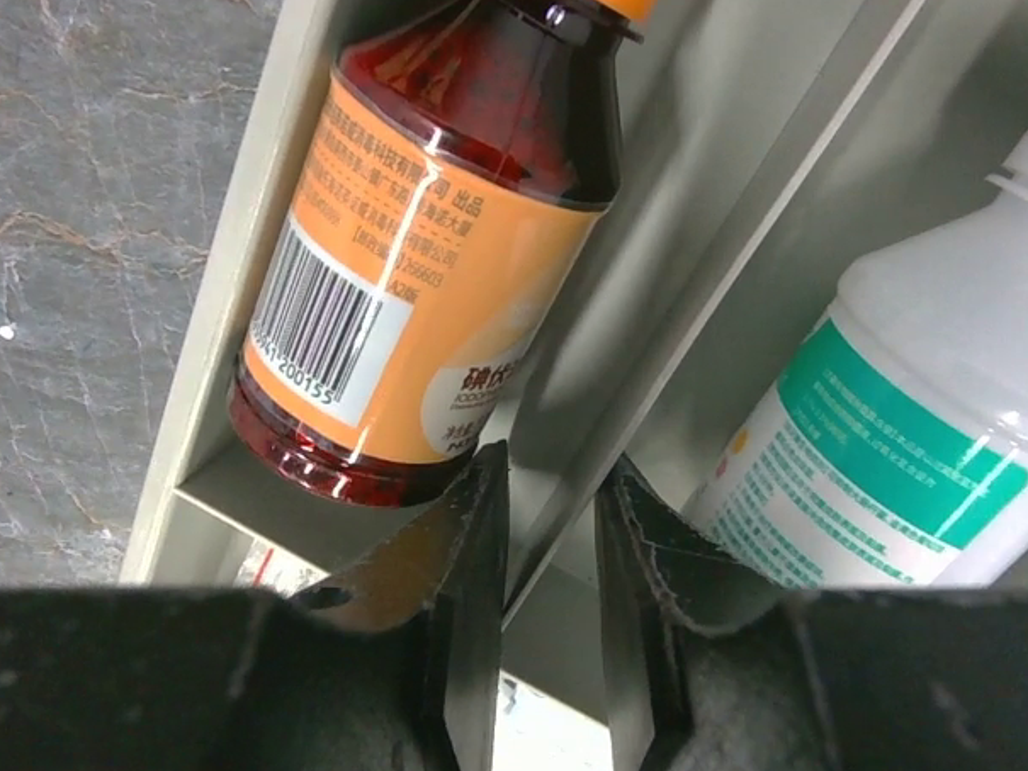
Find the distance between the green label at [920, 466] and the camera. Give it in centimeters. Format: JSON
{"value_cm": 9.5}

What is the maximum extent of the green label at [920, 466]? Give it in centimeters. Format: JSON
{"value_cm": 3.3}

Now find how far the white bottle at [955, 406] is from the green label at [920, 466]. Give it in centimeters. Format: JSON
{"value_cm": 0.9}

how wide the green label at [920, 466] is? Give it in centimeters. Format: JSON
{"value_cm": 1.4}

